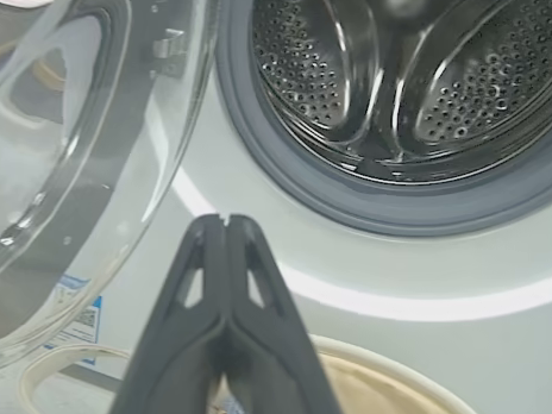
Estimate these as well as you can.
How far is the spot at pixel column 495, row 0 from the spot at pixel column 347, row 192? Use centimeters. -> 38.7
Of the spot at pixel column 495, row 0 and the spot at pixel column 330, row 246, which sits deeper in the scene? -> spot at pixel column 495, row 0
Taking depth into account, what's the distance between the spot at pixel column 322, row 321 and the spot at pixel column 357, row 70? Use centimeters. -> 41.1
